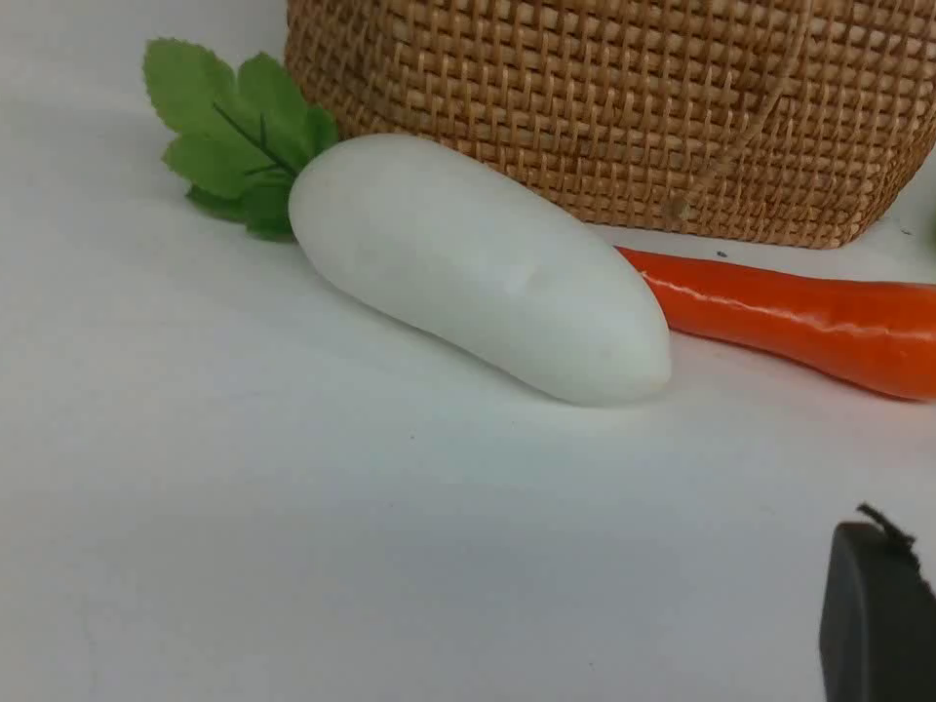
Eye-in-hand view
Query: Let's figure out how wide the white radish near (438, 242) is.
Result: About 2.1 inches
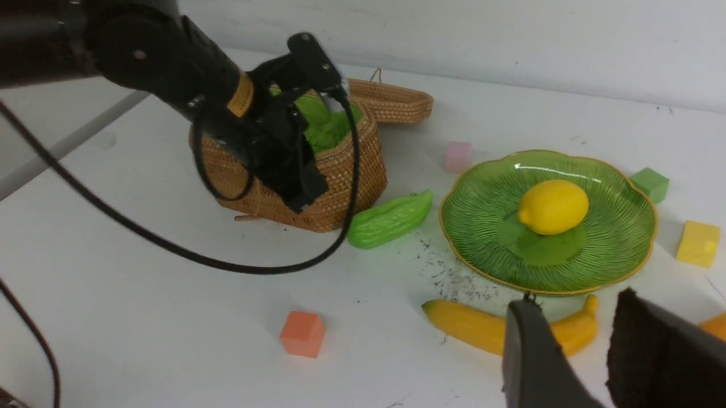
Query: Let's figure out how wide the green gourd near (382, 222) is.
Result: About 1.9 inches
